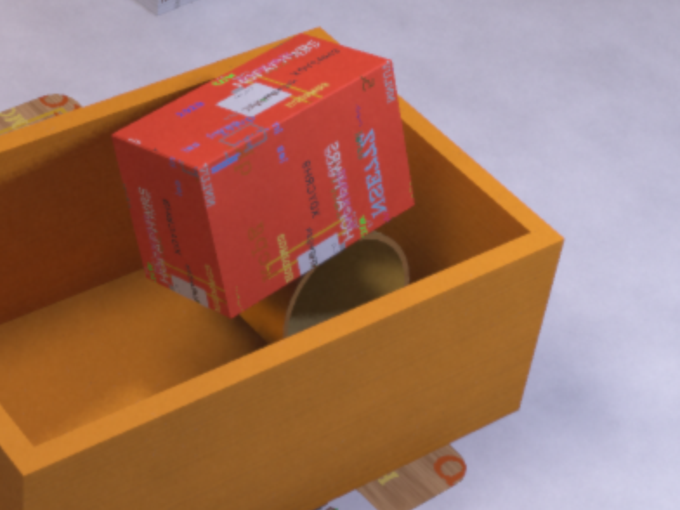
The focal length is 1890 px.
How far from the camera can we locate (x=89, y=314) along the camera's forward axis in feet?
3.306

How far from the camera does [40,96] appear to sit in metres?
1.152

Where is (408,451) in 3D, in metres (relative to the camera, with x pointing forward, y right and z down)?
(0.951, 0.035, 0.099)

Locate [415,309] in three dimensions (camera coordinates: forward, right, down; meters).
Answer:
(0.874, 0.035, 0.025)

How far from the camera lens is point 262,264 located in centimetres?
88.1

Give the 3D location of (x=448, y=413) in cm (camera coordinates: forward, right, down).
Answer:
(95.3, 5.5, 8.0)

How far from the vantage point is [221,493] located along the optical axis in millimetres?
866

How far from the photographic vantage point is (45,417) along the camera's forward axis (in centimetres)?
94.8

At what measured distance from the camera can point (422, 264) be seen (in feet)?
3.295

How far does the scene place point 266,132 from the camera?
33.82 inches

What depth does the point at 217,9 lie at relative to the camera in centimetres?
124.2

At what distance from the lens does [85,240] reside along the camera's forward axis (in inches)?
39.22
